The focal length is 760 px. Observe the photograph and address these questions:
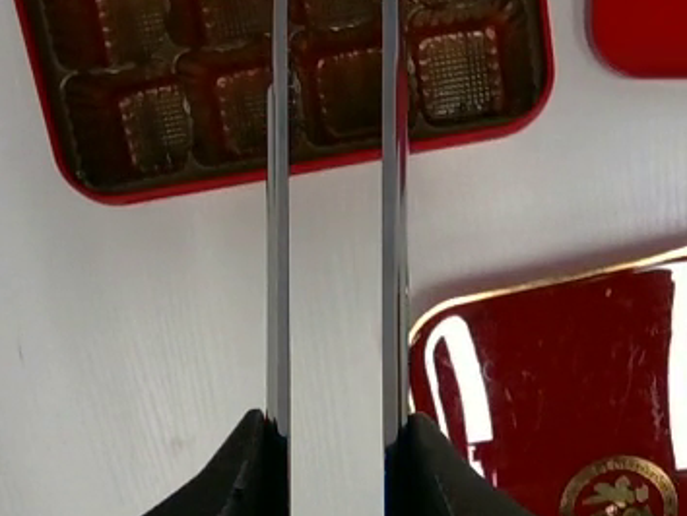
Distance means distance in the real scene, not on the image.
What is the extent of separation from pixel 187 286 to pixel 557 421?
0.18 m

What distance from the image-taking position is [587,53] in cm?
32.1

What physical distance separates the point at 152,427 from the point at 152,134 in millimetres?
141

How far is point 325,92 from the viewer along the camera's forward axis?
0.30m

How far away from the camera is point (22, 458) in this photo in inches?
14.32

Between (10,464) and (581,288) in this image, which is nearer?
(581,288)

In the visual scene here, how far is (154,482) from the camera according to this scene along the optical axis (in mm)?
361

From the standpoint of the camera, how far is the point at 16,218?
34.7cm

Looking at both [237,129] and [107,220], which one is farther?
[107,220]

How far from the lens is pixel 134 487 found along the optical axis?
36.2 centimetres

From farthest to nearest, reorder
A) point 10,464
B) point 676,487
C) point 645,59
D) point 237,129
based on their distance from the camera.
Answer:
point 10,464 > point 676,487 > point 645,59 > point 237,129

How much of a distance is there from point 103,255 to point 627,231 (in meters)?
0.23

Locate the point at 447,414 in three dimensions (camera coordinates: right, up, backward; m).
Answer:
(0.047, -0.072, -0.343)

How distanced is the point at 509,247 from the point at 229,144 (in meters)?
0.13

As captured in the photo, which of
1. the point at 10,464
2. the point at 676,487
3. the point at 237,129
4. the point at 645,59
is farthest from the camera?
the point at 10,464

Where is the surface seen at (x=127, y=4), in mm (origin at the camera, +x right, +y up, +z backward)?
(-85, 99, -312)

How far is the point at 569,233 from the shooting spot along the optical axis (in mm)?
332

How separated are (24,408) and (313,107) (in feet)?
0.66

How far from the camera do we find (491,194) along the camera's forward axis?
332mm

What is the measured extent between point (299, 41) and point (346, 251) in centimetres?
9.0

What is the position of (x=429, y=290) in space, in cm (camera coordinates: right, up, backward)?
(3.8, -1.5, -33.9)

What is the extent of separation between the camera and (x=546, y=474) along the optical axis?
0.34 meters

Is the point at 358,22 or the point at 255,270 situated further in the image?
the point at 255,270
